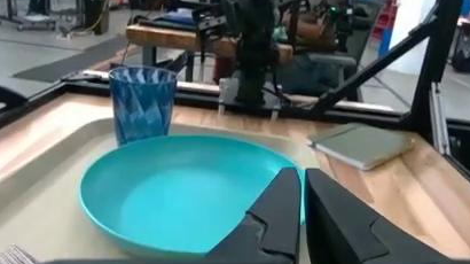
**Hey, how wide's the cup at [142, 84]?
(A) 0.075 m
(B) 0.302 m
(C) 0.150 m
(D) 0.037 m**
A

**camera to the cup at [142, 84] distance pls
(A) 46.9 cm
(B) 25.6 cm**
A

